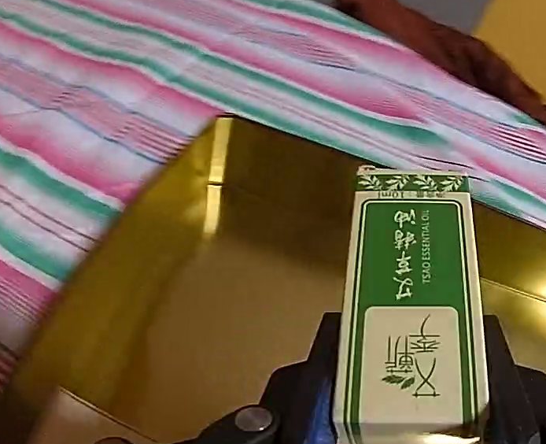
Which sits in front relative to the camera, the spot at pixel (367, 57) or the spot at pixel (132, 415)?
The spot at pixel (132, 415) sits closer.
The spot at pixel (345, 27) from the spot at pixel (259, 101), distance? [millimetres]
163 mm
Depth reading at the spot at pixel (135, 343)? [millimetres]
That's 212 mm.
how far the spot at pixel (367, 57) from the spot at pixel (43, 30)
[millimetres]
The distance is about 301 mm.
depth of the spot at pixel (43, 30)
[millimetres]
It's 373 mm away.
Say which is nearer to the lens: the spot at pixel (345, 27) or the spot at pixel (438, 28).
Going with the spot at pixel (345, 27).
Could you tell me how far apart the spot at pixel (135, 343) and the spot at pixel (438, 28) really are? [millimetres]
I'd say 525 mm.
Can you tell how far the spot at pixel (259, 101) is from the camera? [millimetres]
356 mm or so.
